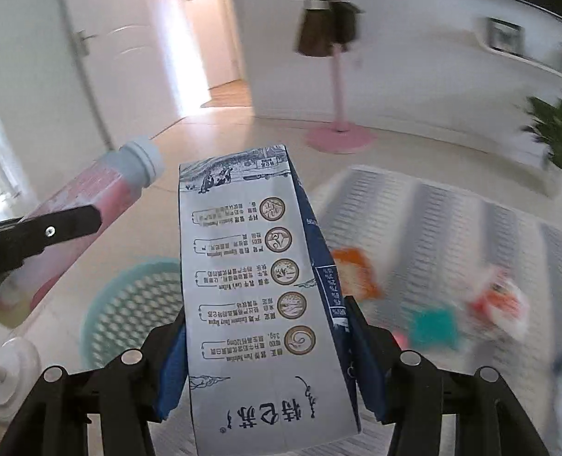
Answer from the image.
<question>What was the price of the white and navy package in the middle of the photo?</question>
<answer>Can't tell from the photo</answer>
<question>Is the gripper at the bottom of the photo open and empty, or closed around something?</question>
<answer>Closed around a package</answer>
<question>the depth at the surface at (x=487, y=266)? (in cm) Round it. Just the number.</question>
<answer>30</answer>
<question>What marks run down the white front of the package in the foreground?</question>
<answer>A column of round, brownish pictures runs down it, beside lines of small print.</answer>
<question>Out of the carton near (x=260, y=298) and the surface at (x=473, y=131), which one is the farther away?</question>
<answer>surface at (x=473, y=131)</answer>
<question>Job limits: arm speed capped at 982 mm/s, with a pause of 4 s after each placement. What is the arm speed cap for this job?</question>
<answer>982 mm/s</answer>
